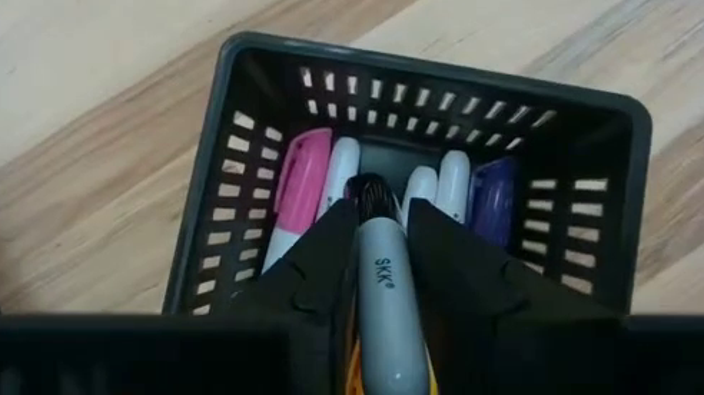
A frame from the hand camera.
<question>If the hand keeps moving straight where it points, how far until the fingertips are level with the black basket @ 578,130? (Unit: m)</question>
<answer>Around 0.030 m to go.</answer>
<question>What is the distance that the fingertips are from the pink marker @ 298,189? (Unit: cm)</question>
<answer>5.9 cm away.</answer>
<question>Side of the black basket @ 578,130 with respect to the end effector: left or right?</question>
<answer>Right for the black basket @ 578,130.</answer>
